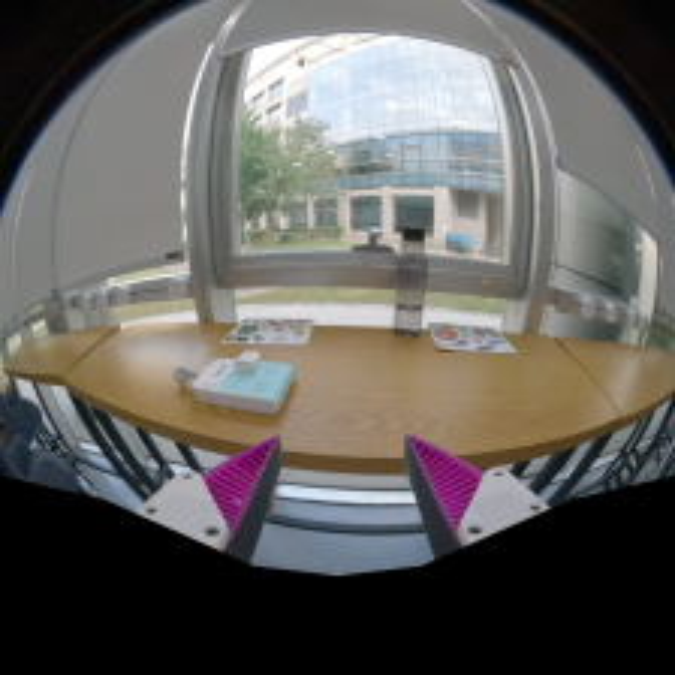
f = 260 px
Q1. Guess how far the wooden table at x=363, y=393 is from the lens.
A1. 0.420 meters.

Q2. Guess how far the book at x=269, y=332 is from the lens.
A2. 0.635 meters.

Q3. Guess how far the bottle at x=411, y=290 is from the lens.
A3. 0.564 meters.

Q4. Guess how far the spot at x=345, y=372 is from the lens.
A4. 0.480 meters.

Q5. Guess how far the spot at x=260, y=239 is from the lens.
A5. 0.724 meters.

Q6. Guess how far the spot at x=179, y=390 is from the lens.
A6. 0.418 meters.

